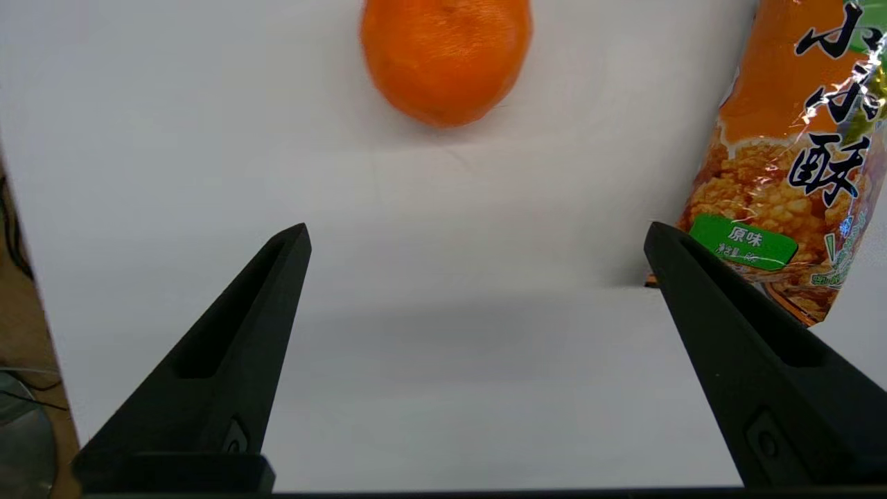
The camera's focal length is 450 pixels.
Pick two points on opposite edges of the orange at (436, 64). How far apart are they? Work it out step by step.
Actual size ≈ 6.4 cm
Opposite edges: (365, 64), (522, 64)
Apparent size = 522 − 365 = 157 px
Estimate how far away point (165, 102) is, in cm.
23.8
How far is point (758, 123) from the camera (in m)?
0.200
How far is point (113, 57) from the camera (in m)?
0.234
